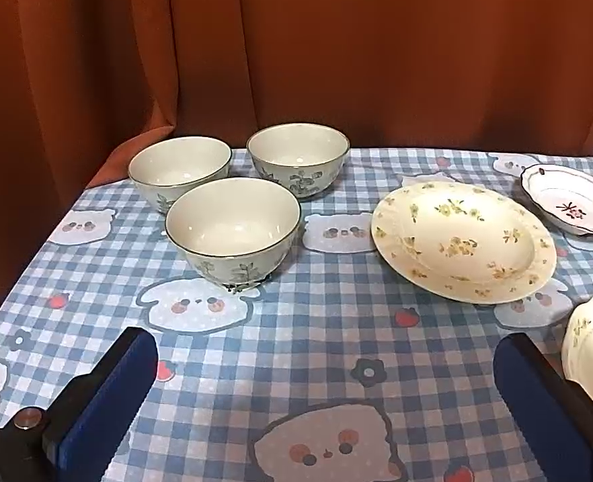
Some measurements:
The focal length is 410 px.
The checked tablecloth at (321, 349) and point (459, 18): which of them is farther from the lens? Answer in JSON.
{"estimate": "point (459, 18)"}
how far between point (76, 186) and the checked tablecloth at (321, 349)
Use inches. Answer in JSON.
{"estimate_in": 19.9}
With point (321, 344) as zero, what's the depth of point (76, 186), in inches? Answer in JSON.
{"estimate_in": 10.6}
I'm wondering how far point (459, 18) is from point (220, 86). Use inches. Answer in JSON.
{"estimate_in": 14.1}
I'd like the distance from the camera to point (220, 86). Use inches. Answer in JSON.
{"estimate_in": 22.0}
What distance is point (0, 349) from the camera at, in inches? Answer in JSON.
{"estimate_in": 12.8}
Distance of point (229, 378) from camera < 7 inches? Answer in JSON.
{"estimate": false}
